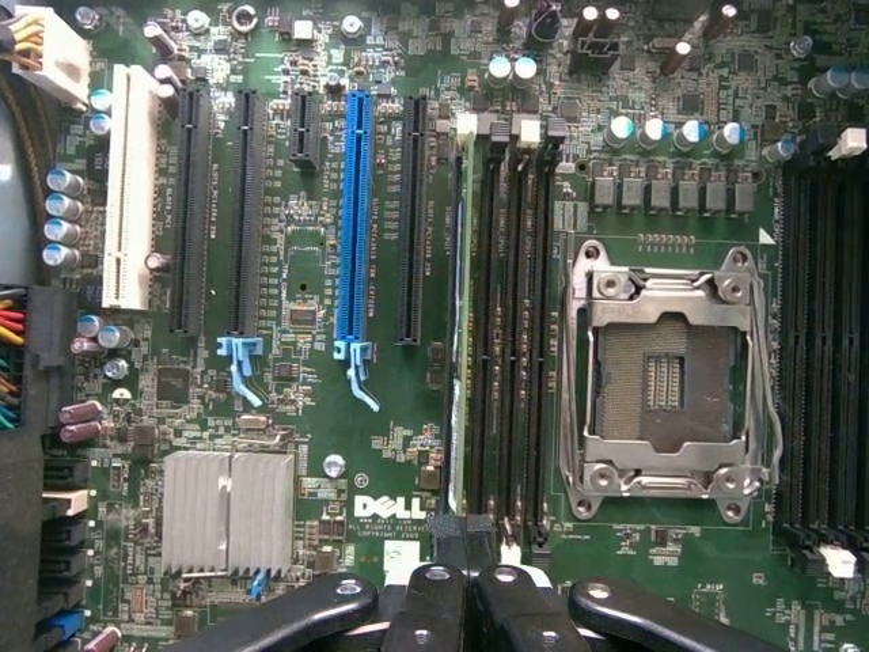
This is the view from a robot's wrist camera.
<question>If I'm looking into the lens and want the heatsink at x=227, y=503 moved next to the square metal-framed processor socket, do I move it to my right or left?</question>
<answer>Left</answer>
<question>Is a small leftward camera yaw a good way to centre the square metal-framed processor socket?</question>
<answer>No</answer>
